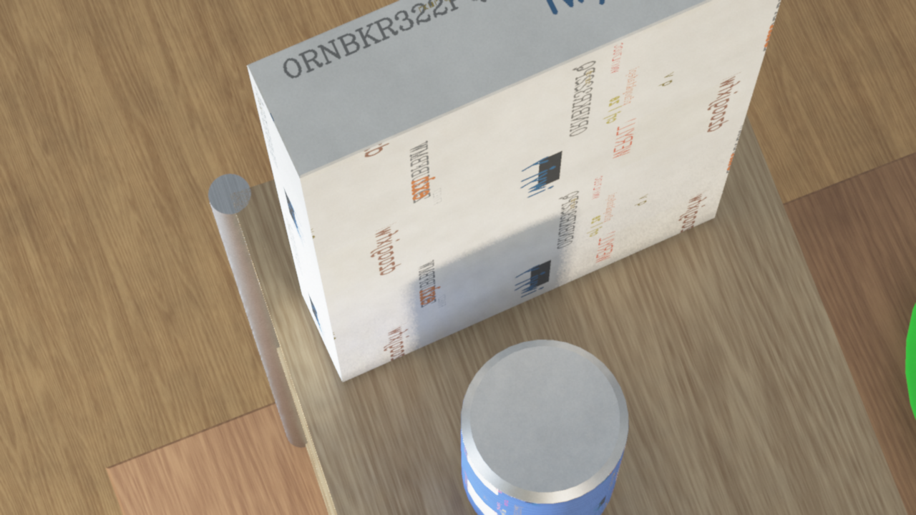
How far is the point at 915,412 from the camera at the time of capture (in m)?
1.75

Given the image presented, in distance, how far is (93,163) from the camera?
8.946ft

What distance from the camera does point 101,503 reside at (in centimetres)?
261.9

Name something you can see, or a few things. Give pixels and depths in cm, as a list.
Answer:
- box [495,151]: 99.0 cm

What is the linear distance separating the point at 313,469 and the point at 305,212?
0.81 metres

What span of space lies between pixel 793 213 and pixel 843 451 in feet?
2.04

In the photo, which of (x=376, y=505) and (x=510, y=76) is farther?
(x=376, y=505)

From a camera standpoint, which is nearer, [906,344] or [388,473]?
[388,473]

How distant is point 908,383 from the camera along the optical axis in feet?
5.75

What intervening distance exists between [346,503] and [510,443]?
13.5 cm

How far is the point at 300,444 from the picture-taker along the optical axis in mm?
1752

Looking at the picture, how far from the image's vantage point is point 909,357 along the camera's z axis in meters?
1.76

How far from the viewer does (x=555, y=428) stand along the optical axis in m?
1.10

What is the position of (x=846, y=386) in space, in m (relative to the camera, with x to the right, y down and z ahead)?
(0.189, 0.063, 1.216)

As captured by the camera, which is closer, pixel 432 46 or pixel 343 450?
pixel 432 46

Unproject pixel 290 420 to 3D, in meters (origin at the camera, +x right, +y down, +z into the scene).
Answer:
(-0.112, 0.109, 1.680)

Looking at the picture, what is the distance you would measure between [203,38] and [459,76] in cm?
187.0

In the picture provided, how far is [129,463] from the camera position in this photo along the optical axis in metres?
1.76
